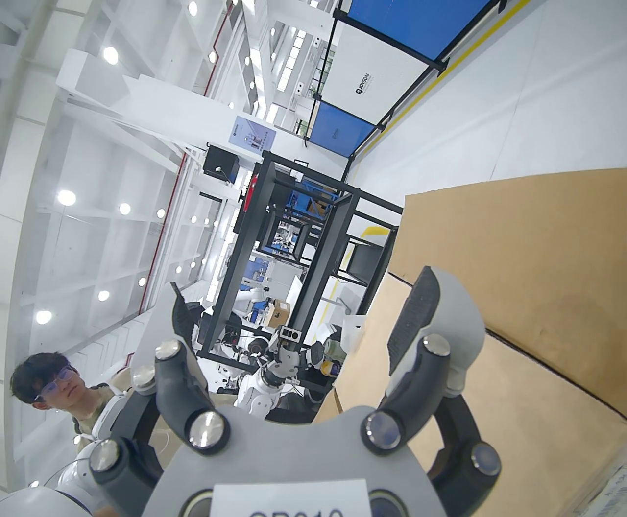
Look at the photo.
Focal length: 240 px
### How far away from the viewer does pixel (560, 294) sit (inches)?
5.0

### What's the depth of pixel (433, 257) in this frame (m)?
0.259

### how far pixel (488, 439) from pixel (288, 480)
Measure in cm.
16.0

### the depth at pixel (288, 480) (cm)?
5.0

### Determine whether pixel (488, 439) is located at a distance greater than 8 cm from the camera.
yes

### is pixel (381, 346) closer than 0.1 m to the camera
no

